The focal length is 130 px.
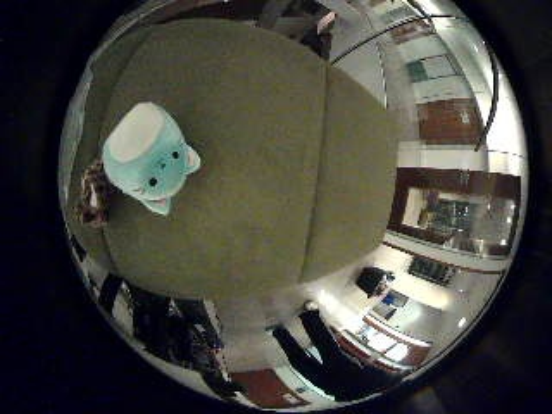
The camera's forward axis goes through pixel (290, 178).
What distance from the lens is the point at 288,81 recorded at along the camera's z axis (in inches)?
10.29

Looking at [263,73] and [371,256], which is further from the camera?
[371,256]

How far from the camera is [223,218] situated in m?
0.22

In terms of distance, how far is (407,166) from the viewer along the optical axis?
1.27m

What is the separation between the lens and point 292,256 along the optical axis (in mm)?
305

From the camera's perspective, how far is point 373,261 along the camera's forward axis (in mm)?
1547

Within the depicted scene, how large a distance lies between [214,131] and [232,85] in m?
0.10

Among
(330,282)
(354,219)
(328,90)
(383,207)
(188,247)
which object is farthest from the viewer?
(330,282)

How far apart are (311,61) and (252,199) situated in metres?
0.40

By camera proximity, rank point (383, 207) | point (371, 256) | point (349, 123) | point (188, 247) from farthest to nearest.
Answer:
point (371, 256) > point (383, 207) > point (349, 123) > point (188, 247)

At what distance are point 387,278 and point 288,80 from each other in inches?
85.83

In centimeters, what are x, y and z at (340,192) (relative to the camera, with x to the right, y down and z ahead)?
(14.0, 4.5, 36.6)

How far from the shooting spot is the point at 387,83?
1496 mm

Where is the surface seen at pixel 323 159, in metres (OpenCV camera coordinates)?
(0.078, -0.044, 0.324)

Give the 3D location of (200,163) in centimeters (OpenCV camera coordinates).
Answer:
(-16.0, -2.4, 19.5)

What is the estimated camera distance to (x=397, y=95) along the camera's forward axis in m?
1.36

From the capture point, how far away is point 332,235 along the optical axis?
14.43 inches

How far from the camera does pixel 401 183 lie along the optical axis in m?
1.28

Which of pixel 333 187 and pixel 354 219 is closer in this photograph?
pixel 333 187

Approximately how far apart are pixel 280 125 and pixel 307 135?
0.07m

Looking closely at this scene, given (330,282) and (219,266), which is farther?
(330,282)

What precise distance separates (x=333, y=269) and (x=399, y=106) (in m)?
2.15

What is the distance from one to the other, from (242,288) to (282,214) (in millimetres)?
225
